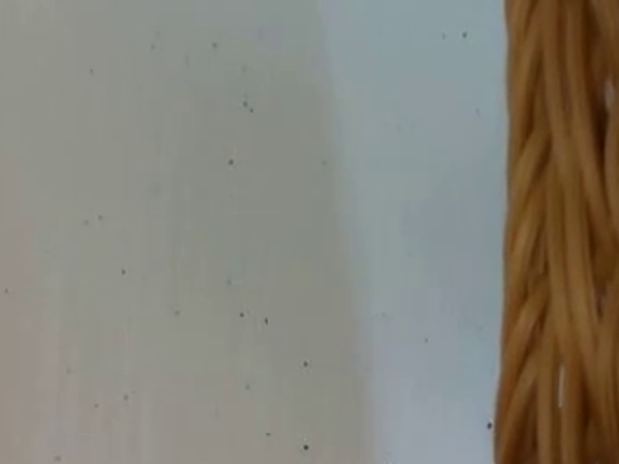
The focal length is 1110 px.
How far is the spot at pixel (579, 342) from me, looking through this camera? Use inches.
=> About 5.0in from the camera.
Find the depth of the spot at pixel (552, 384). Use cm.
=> 13.1cm.
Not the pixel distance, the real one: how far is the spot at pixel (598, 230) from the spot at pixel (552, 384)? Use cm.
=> Roughly 1.9cm in a straight line.
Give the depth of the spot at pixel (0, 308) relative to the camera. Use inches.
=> The depth is 9.5in.
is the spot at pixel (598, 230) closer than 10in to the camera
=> Yes.
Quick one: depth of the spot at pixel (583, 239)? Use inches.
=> 5.0in, roughly.
